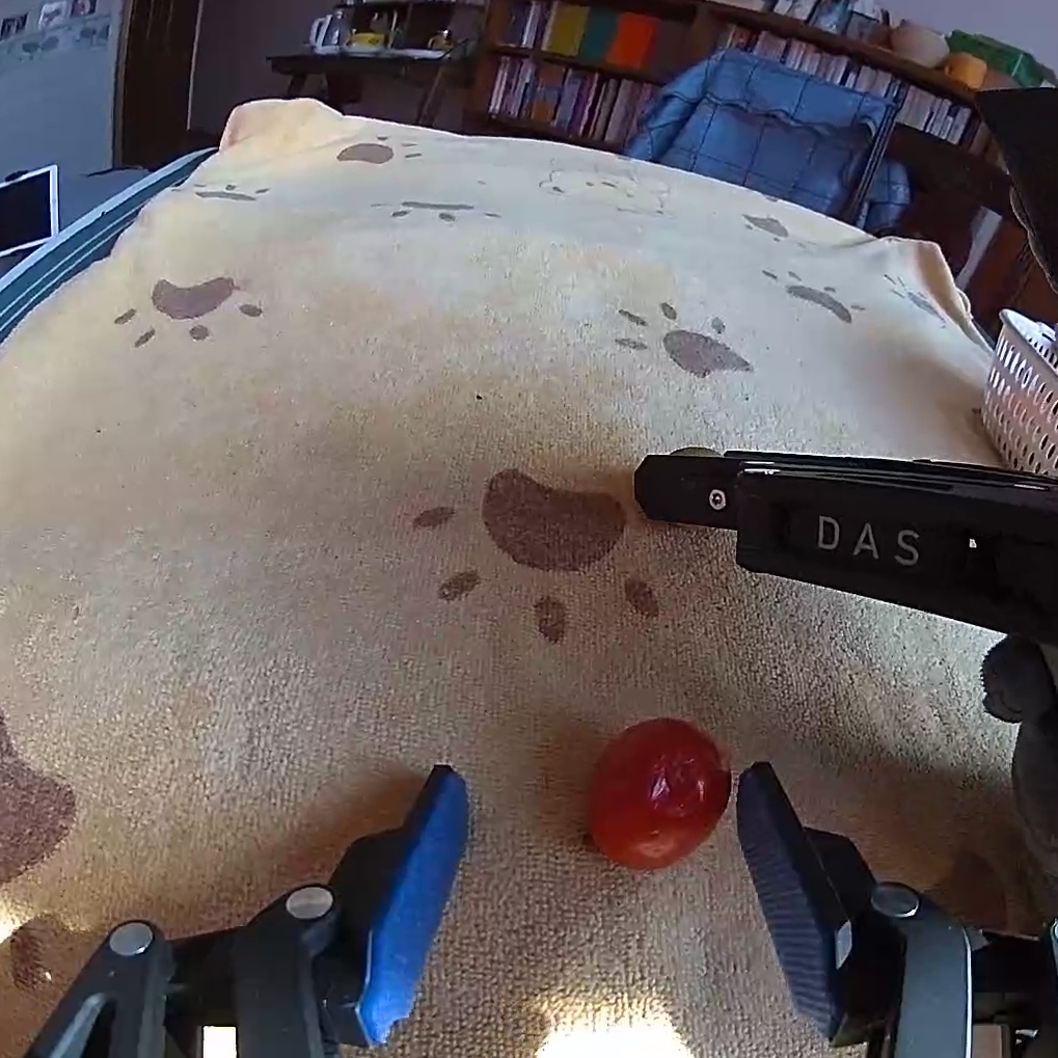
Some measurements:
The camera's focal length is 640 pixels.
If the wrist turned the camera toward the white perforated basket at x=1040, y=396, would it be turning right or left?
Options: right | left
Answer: right
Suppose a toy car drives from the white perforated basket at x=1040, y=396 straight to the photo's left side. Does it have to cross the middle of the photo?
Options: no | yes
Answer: yes
